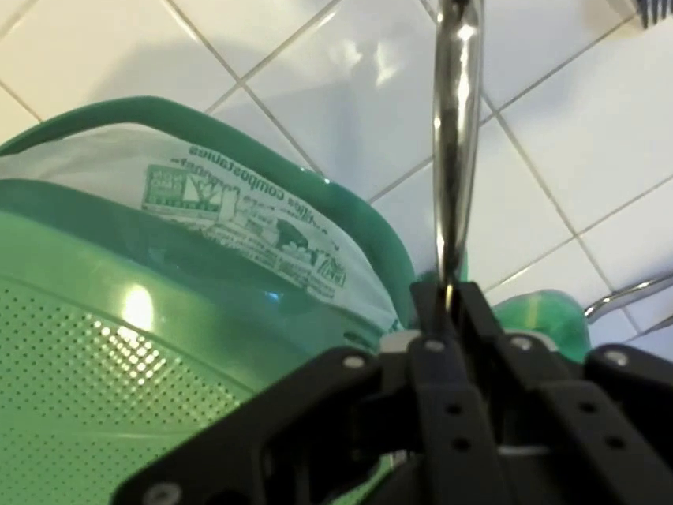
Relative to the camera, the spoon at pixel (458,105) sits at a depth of 15 cm.
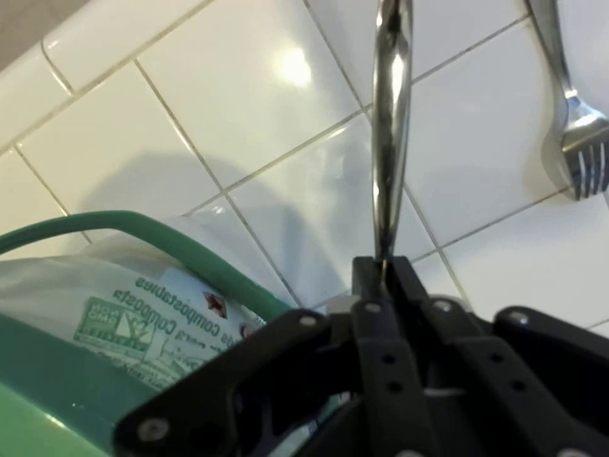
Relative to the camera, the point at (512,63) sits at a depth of 29 cm.
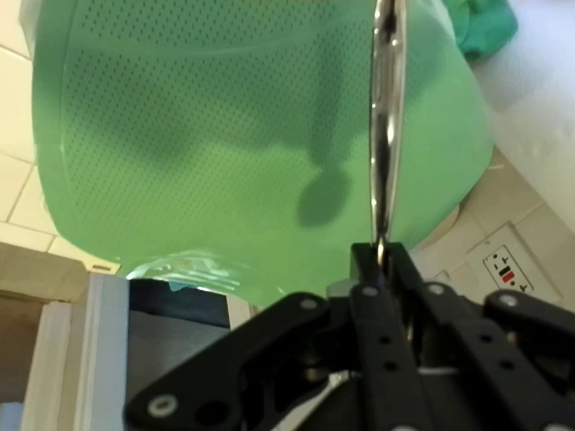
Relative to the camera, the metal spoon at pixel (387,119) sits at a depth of 15 cm.
